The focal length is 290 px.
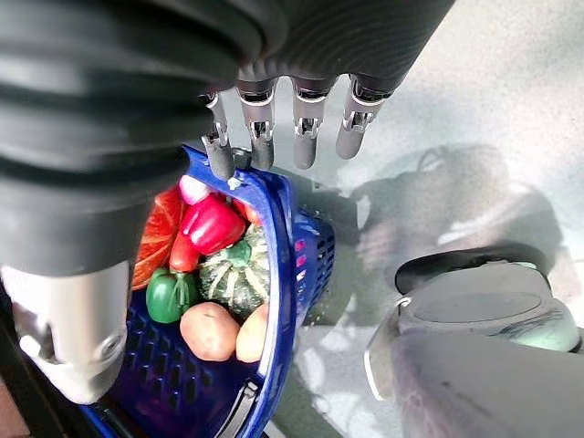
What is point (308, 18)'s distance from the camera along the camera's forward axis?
0.207ft

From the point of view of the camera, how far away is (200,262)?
464 millimetres

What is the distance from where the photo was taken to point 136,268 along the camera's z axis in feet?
1.47

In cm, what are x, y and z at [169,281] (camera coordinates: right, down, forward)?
(-16.3, 7.4, 43.5)

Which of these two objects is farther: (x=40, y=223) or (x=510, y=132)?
(x=510, y=132)

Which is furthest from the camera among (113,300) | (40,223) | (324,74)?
(324,74)

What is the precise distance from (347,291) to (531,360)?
19.86 inches

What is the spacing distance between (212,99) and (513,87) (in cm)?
61.6

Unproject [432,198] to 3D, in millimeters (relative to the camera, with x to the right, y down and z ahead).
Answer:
(292, -64, 540)

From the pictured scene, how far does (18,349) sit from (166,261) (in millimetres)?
205

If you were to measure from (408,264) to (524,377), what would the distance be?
0.46 meters

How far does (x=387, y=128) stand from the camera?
56.3 cm

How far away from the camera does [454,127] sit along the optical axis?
0.52 metres

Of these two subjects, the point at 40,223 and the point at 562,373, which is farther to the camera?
the point at 562,373

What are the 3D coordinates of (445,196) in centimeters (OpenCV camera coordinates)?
(31.0, -6.7, 53.1)

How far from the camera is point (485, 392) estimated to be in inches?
4.08

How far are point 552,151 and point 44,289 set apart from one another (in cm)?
65.7

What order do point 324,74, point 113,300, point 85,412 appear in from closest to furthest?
point 113,300 → point 324,74 → point 85,412

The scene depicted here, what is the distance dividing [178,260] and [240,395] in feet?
0.83

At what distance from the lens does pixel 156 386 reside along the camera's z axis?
0.38 metres

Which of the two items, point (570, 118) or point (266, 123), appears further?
point (570, 118)

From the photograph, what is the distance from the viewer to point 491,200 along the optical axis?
0.50m

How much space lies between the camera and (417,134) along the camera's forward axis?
545 mm
